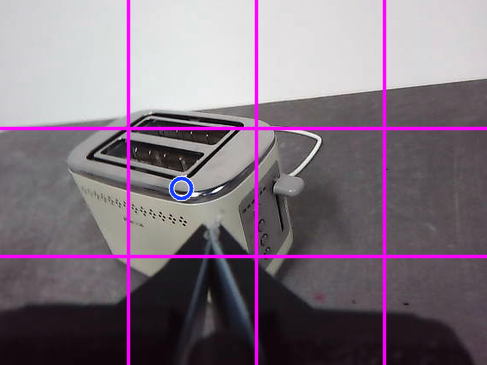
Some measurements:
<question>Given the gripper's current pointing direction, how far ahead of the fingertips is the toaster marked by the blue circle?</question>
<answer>The toaster marked by the blue circle is 22.1 cm ahead.</answer>
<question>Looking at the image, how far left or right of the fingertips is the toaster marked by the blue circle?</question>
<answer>3.5 cm left, approximately.</answer>
